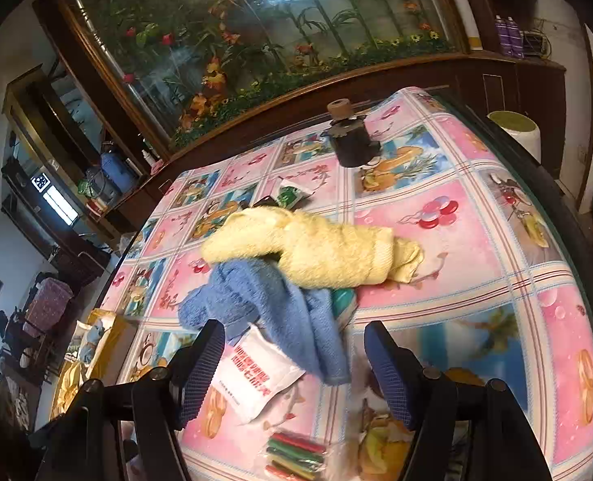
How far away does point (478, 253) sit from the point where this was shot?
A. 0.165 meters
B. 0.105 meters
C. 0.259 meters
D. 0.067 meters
A.
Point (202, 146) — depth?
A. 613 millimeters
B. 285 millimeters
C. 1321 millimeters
C.
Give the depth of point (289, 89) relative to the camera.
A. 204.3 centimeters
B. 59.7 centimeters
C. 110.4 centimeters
C.
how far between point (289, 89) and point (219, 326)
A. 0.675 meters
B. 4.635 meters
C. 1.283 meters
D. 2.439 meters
C.
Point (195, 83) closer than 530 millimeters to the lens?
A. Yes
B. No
B.
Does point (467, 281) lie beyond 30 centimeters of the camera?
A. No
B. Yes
A.
